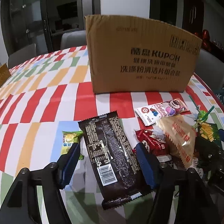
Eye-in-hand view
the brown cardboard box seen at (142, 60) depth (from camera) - 16.1 cm
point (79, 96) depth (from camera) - 21.0 cm
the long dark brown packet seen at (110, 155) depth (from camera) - 11.7 cm
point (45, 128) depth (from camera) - 15.5 cm
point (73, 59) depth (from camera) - 36.6 cm
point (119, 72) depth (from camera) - 17.7 cm
